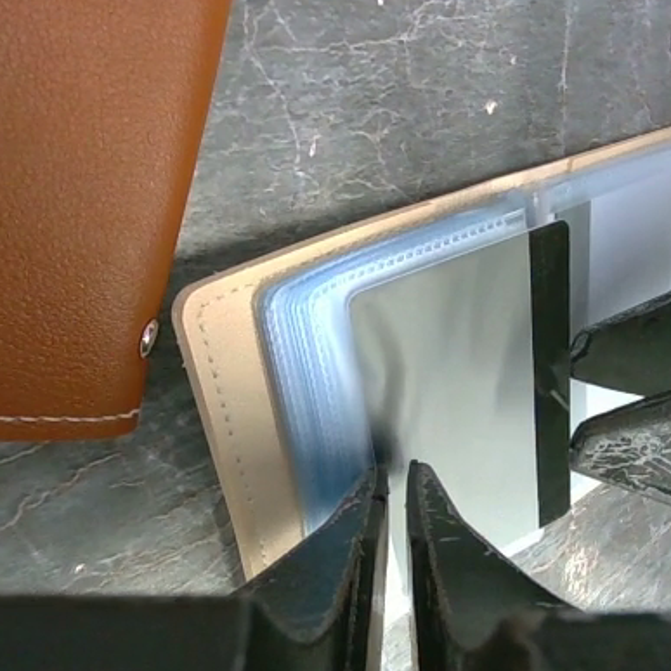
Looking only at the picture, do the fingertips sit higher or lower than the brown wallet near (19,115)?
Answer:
Lower
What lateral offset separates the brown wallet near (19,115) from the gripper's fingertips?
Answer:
45 millimetres to the left
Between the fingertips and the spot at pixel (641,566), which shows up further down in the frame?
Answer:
The spot at pixel (641,566)
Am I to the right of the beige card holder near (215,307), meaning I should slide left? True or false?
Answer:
True
